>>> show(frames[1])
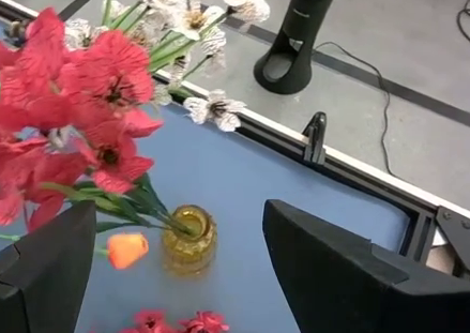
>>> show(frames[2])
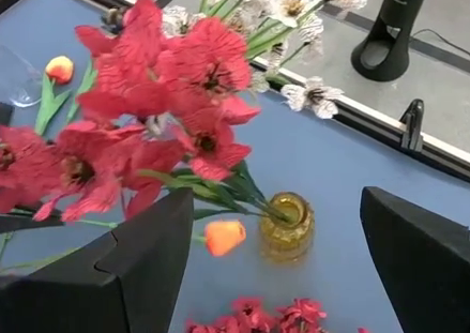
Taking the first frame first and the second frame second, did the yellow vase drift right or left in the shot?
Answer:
Right
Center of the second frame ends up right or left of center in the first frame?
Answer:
Left
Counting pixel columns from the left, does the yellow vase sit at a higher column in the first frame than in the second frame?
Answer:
No
